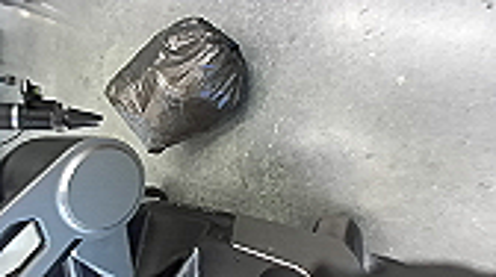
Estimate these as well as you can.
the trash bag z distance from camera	0.588 m
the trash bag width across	0.314 m
